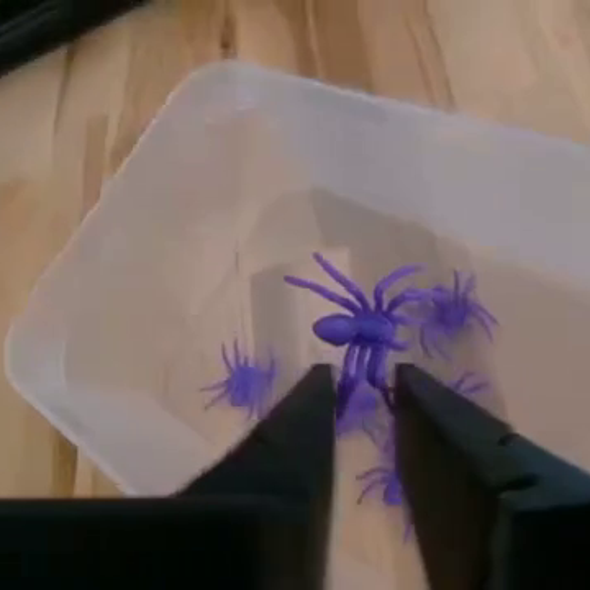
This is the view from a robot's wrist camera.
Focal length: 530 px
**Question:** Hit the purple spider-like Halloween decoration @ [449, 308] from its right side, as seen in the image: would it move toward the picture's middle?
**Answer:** Yes

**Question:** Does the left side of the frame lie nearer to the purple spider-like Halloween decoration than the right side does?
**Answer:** No

